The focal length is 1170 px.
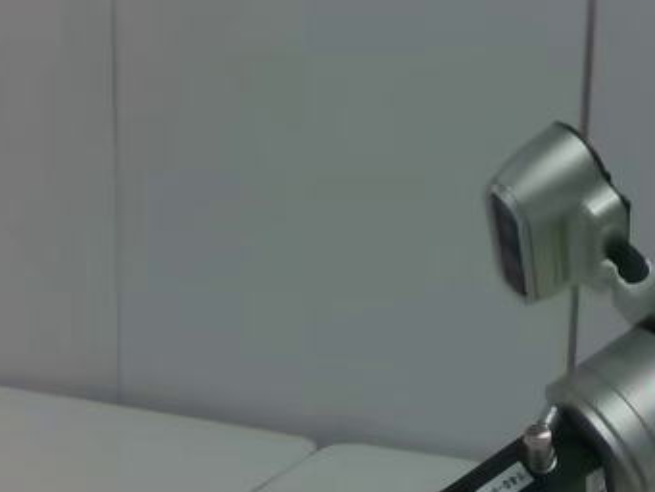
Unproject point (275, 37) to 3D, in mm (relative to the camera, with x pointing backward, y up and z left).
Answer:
(-913, 162, 40)

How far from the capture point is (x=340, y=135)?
90.3 cm

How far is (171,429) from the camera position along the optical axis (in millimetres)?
931

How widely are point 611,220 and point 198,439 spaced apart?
1.545ft

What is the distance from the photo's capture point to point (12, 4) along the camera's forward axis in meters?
0.997

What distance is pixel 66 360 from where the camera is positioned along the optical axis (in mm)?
1028

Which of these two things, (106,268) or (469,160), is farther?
(106,268)

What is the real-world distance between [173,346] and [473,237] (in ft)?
0.916

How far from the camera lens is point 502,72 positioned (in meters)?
0.850

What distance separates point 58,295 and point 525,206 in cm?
59.7

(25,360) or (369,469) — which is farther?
(25,360)

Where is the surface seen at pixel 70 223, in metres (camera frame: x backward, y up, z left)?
(-1.008, 0.019, 0.223)

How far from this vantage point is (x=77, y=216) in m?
1.004

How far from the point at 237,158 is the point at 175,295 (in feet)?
0.428

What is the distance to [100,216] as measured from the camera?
0.995 metres

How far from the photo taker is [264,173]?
0.932 m

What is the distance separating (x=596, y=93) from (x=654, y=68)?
41 millimetres

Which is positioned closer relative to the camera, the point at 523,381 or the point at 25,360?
the point at 523,381

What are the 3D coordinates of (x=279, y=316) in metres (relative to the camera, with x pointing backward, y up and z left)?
(-0.944, -0.057, 0.039)

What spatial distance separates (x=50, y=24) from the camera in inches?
38.84

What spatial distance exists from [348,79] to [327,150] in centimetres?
5.7
